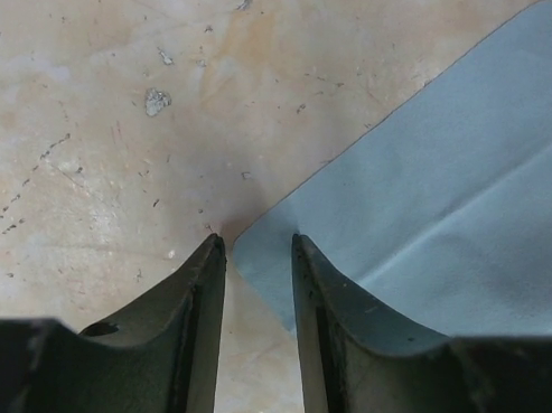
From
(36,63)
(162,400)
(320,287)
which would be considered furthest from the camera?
(36,63)

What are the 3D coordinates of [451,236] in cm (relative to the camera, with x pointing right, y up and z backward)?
(6.0, -1.0, -15.2)

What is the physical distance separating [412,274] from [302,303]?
60mm

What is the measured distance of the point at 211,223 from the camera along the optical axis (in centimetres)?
15.1

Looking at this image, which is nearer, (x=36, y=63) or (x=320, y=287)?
(x=320, y=287)

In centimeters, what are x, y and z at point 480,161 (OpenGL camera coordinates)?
(6.8, 1.5, -14.6)

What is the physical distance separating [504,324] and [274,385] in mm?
85

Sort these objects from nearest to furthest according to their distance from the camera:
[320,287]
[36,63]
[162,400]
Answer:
1. [162,400]
2. [320,287]
3. [36,63]

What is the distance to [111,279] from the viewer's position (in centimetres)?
15.6

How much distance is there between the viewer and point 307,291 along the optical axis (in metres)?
0.105

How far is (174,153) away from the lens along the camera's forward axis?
14.6cm

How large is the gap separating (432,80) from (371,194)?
0.137ft

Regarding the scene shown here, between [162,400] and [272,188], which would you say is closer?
[162,400]

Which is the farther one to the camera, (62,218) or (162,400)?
(62,218)

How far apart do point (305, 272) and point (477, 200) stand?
0.235ft

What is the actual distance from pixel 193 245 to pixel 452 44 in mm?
108

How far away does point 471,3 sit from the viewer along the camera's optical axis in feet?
0.446

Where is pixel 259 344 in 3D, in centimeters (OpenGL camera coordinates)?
(-0.6, -5.0, -16.1)

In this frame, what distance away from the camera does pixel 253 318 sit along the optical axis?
0.159 metres

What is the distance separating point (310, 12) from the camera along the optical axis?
13.6 cm

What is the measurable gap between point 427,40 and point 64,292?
15.2 centimetres

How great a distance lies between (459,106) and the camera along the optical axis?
0.468 ft

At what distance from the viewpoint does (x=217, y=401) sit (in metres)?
0.167
